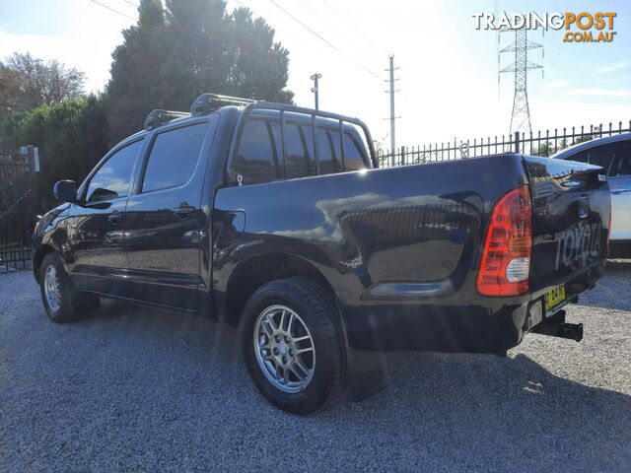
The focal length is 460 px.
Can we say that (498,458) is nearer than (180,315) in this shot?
Yes

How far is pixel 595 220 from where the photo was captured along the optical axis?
2852 mm

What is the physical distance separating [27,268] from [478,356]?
960 cm

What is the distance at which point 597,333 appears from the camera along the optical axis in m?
3.88

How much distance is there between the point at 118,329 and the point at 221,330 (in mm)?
1079

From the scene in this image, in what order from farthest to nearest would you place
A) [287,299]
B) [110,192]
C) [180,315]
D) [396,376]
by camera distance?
[180,315], [110,192], [396,376], [287,299]

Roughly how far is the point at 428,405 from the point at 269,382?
974 millimetres

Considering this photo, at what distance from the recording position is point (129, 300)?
404cm

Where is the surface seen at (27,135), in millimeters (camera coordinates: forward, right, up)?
(18547, -11725, 4109)

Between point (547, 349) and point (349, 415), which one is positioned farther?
point (547, 349)

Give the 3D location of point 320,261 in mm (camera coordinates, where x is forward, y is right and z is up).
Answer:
(2494, 30, -137)

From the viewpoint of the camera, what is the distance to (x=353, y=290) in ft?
7.79

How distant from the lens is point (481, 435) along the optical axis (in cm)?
240

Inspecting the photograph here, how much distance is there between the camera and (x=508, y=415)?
2598 mm

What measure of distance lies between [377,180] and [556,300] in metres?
1.18

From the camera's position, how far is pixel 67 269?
15.6ft

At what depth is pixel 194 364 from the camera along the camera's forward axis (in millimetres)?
3568

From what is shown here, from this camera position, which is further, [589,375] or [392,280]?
[589,375]

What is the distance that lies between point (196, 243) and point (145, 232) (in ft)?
2.31

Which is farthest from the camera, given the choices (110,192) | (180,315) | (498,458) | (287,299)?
(180,315)

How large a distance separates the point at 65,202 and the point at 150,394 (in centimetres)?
276

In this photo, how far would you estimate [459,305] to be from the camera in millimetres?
2068

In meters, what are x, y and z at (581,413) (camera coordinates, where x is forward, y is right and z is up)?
(2.57, 1.50, -1.00)
